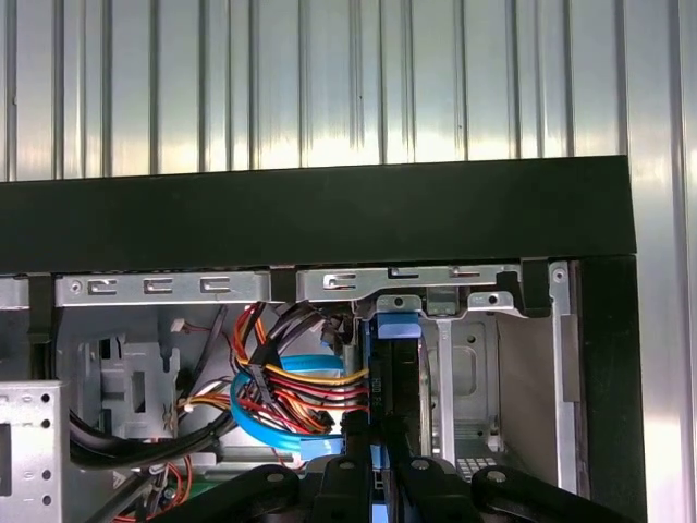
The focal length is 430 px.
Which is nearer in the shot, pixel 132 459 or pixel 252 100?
pixel 132 459

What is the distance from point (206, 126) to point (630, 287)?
0.30 meters

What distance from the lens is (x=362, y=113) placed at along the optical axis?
33.2 centimetres

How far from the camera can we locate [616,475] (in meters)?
0.15

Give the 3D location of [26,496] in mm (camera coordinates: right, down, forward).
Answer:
(-127, 91, 169)

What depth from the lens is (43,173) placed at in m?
0.34

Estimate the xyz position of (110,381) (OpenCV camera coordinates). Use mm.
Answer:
(-179, 86, 321)

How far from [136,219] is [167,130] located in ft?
0.69

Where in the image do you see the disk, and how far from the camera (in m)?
[398, 328], 0.163 m

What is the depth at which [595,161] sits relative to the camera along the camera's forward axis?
151 mm

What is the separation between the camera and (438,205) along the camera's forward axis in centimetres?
15.3

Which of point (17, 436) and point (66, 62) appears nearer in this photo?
point (17, 436)

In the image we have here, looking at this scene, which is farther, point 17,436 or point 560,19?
point 560,19

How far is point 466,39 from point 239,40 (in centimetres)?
17.8

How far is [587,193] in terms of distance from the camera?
0.494 feet

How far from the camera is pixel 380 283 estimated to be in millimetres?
158

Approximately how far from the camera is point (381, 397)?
0.569 feet

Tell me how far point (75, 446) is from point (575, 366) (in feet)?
0.75
